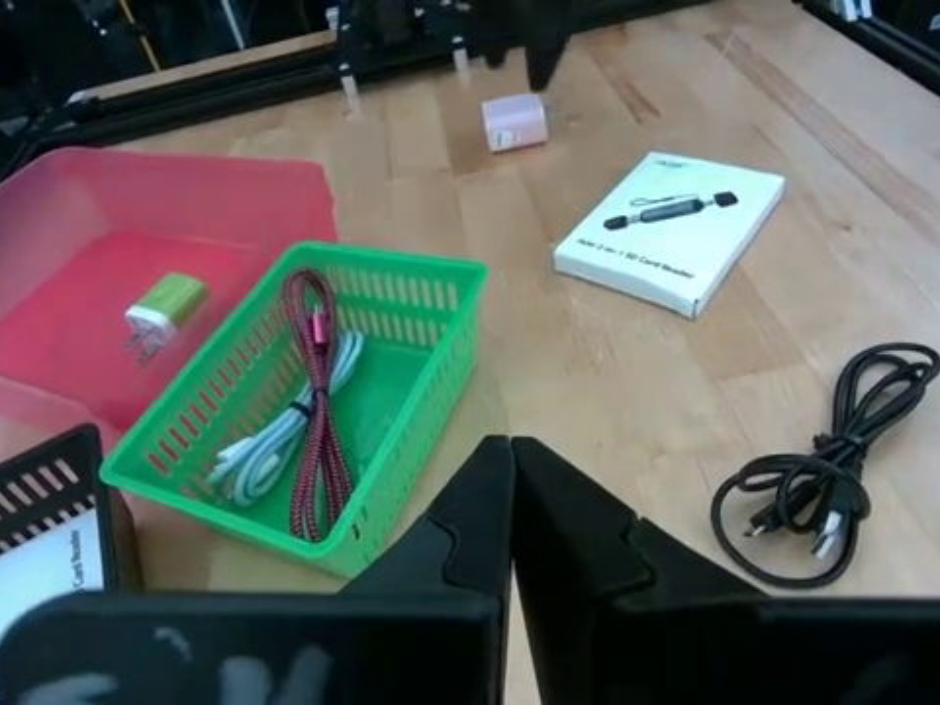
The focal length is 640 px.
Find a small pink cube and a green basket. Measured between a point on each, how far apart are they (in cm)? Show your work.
Small pink cube: pixel (514, 116), depth ≈ 45.4 cm
Green basket: pixel (410, 294), depth ≈ 32.1 cm
Gap in the image plane ≈ 15.6 cm
Depth gap = 45.4 - 32.1 = 13.3 cm
Total distance = √(gap in the image plane² + depth gap²) = √(15.6² + 13.3²) = 20.5 cm
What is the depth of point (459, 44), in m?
0.58
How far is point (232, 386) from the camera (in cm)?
30.3
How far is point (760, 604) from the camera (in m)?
0.04
